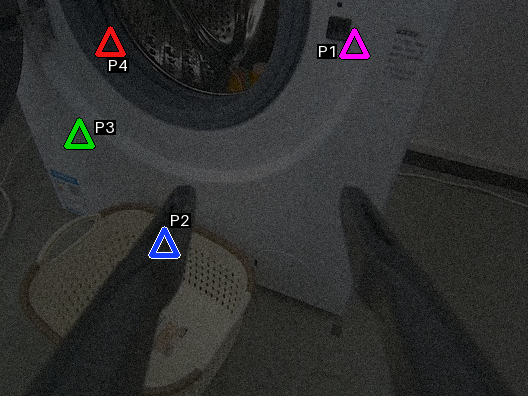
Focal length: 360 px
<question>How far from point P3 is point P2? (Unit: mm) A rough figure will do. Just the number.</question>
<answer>586</answer>
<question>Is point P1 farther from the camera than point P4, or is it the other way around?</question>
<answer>point P4</answer>
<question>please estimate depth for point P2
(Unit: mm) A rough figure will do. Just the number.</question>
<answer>87</answer>
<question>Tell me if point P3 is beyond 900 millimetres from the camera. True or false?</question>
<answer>False.</answer>
